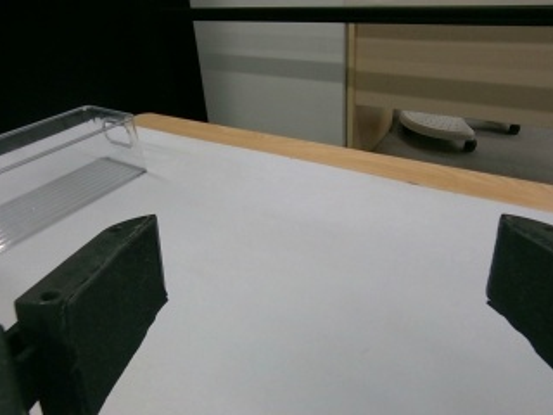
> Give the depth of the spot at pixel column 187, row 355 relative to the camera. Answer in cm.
about 25 centimetres
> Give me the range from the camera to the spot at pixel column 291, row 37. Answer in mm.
about 1511 millimetres
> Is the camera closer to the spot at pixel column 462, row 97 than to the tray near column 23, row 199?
nope
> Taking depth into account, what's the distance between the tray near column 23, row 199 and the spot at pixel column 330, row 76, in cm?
about 132 centimetres
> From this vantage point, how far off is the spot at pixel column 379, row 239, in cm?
about 34 centimetres
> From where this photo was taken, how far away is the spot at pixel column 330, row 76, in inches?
about 59 inches
